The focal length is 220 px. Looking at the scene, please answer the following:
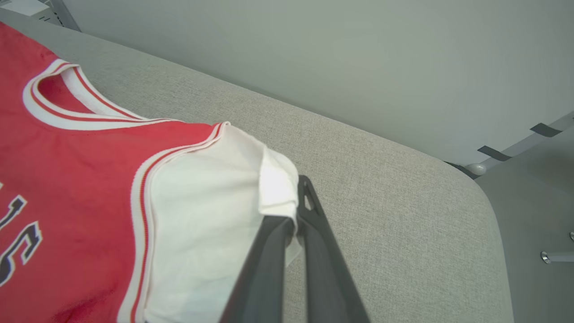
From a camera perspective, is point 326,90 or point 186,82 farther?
point 326,90

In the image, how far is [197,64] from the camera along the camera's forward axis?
531mm

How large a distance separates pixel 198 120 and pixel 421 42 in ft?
1.153

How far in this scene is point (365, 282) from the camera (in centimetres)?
21.1

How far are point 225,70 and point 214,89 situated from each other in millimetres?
247

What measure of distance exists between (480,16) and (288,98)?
35.9 centimetres

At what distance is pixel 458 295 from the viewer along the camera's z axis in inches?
8.93

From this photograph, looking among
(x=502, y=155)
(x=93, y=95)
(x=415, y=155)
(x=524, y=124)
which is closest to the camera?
(x=93, y=95)

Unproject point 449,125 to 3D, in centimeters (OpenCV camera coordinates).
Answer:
(32.5, -7.0, 43.2)

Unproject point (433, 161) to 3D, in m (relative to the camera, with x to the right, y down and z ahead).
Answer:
(0.223, 0.002, 0.331)

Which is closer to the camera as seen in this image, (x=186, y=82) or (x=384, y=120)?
(x=186, y=82)

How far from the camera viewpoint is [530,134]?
1.270ft

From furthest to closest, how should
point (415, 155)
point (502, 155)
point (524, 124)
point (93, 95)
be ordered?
point (502, 155), point (524, 124), point (415, 155), point (93, 95)

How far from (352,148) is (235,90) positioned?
0.612ft

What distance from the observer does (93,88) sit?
261 millimetres

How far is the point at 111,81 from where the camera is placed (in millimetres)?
276

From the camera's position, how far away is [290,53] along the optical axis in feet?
1.434

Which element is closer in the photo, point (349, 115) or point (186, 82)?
point (186, 82)

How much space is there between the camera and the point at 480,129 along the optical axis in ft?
1.358

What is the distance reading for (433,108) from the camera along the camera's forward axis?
1.367ft

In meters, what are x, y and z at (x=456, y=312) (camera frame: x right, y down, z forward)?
(0.174, 0.156, 0.217)

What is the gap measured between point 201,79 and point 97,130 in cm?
14.5

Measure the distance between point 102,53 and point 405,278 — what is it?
482mm
